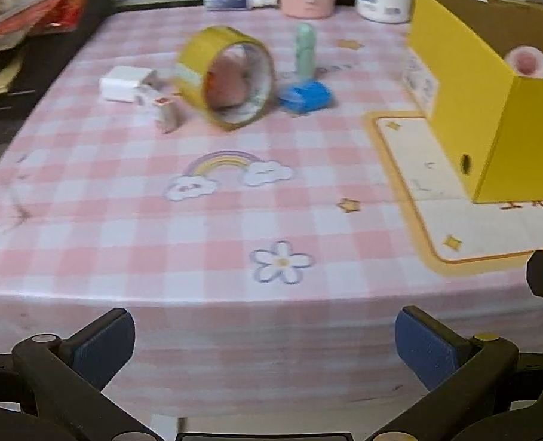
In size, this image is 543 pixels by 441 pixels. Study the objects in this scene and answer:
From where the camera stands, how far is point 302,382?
13.18 inches

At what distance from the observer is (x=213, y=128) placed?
423 mm

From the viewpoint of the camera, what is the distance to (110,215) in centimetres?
33.7

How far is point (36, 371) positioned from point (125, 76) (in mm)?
434

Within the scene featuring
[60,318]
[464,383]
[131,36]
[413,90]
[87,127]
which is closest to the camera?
[464,383]

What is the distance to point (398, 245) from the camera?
12.54 inches

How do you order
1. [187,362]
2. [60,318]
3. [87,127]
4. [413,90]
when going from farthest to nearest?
[413,90], [87,127], [187,362], [60,318]

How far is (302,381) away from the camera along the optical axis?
334 mm

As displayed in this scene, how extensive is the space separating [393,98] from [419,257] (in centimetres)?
23.1

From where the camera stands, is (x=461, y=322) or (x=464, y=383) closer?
(x=464, y=383)

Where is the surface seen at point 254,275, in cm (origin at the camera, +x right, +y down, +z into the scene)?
(-1.2, 3.7, 29.9)

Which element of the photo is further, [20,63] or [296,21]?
[296,21]

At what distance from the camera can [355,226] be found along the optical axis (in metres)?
0.33

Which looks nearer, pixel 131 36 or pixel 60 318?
pixel 60 318

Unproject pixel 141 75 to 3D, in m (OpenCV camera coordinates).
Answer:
(-0.141, -0.156, 0.453)

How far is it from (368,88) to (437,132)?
0.366 ft

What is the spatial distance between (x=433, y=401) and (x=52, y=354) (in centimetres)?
7.8

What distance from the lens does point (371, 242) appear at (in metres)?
0.32

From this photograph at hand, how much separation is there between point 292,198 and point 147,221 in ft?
0.38

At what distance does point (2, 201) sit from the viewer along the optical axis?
0.35 meters

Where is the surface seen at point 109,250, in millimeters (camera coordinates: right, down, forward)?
(-118, 22, 311)

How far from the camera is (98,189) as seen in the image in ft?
1.18

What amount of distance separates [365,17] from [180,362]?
0.60 meters
